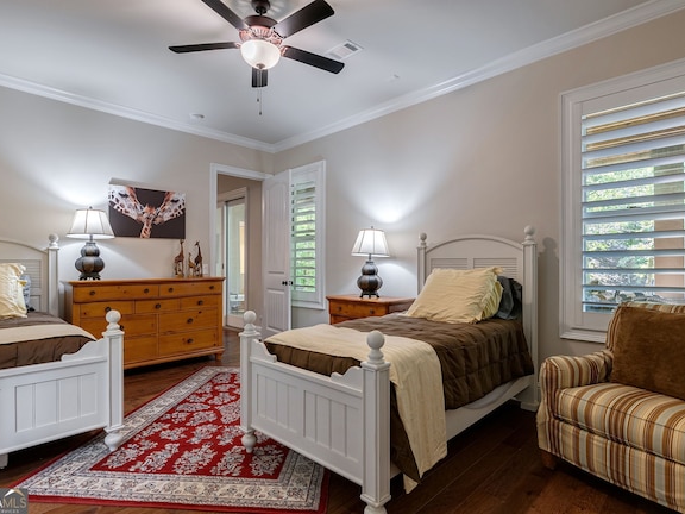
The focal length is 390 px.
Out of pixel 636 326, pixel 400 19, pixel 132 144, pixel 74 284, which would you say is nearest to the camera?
pixel 636 326

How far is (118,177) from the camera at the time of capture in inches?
160

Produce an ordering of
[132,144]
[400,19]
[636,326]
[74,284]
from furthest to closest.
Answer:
[132,144] > [74,284] > [400,19] > [636,326]

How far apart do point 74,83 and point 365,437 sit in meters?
3.89

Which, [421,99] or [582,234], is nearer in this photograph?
[582,234]

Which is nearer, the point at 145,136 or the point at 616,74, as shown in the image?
the point at 616,74

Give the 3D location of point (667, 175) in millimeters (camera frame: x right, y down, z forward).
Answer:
(2032, -510, 2489)

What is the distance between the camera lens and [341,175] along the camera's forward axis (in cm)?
454

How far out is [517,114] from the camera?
124 inches

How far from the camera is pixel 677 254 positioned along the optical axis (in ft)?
8.03

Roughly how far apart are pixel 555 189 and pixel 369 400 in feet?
7.49

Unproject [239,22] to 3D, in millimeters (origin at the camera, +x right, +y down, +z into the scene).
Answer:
(-587, -1335, 2191)

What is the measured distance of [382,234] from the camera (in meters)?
3.87

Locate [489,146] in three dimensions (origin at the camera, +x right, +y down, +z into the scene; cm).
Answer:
(123, -93, 331)

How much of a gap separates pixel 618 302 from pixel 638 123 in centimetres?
119

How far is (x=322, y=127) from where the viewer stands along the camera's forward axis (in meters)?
4.68

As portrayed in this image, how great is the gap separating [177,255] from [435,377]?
355 centimetres

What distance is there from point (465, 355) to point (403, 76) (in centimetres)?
250

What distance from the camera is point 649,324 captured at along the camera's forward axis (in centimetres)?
205

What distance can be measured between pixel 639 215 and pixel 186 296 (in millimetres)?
3899

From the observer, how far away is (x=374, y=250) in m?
3.79

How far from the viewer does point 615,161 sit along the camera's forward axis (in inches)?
106

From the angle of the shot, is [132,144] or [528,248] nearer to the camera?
[528,248]
